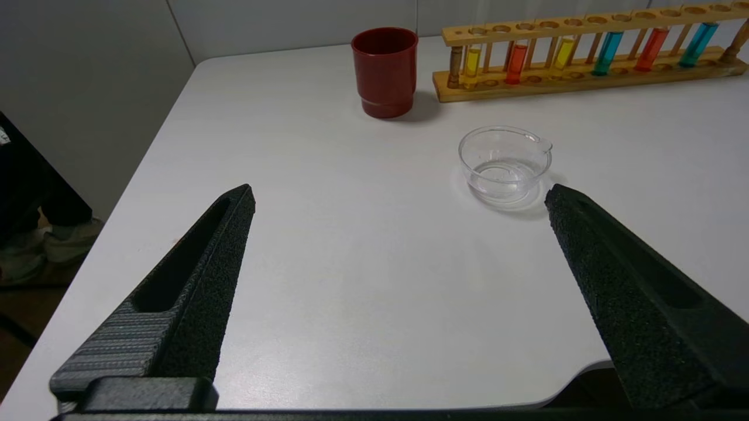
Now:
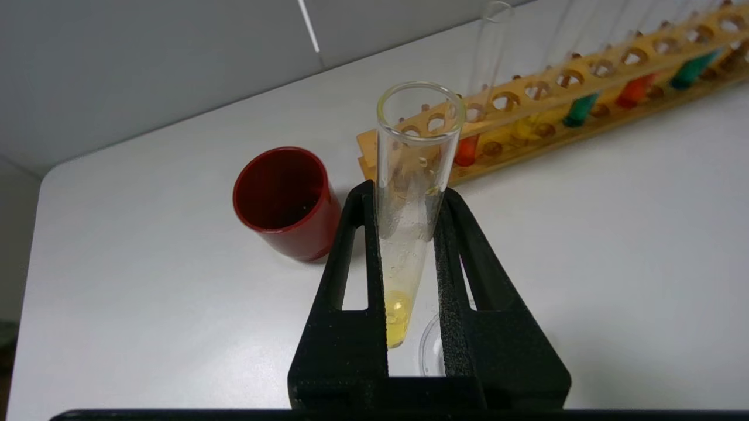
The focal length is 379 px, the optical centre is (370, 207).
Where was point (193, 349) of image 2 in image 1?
[283, 150]
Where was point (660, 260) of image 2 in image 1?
[654, 151]
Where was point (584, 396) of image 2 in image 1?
hidden
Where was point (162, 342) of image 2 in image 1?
[261, 144]
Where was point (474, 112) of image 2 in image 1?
[525, 26]
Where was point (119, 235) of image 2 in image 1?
[243, 94]
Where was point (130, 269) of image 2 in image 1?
[247, 110]
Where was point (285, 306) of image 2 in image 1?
[358, 138]
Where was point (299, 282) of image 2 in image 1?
[371, 129]
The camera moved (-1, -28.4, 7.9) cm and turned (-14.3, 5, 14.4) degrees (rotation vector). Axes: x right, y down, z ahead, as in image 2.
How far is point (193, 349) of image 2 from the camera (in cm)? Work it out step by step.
Match in image 1: (283, 150)
Lens distortion: small
Corrected for the turn = (283, 150) rotated by (14.3, -5, -14.4) degrees = (215, 76)
Shift in y = 76 - 349 = -273 px
Pixels from centre = 76 - 207 = -131 px
Depth = (focal length * move down - pixels from centre * move ahead) / shift = (379 * (-28.4) - (-131) * 7.9) / (-273) = (-10763.6 - (-1034.9)) / (-273) = -9728.7 / (-273) = 35.6 cm
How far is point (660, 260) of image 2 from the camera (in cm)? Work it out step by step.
Match in image 1: (654, 151)
Lens distortion: small
Corrected for the turn = (654, 151) rotated by (14.3, -5, -14.4) degrees = (594, -14)
Shift in y = -14 - 260 = -274 px
Pixels from centre = -14 - 207 = -221 px
Depth = (focal length * move down - pixels from centre * move ahead) / shift = (379 * (-28.4) - (-221) * 7.9) / (-274) = (-10763.6 - (-1745.9)) / (-274) = -9017.7 / (-274) = 32.9 cm
